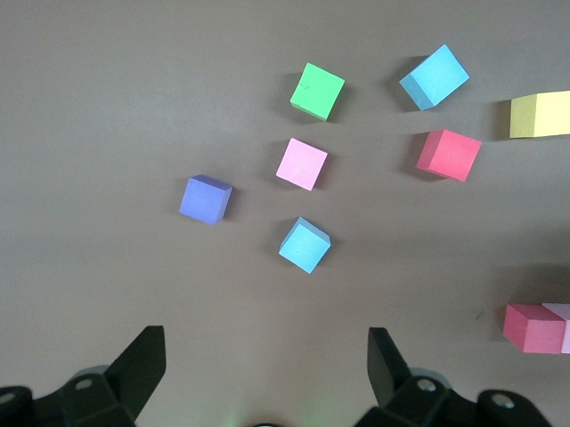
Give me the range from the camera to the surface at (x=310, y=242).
About 545 mm
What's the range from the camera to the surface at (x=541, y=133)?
About 492 mm
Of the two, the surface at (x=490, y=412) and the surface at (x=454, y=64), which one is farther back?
The surface at (x=454, y=64)
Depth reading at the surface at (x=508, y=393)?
About 98 mm
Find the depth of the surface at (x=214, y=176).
About 592 mm
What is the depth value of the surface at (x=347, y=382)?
About 659 mm
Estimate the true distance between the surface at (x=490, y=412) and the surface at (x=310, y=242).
About 454 mm
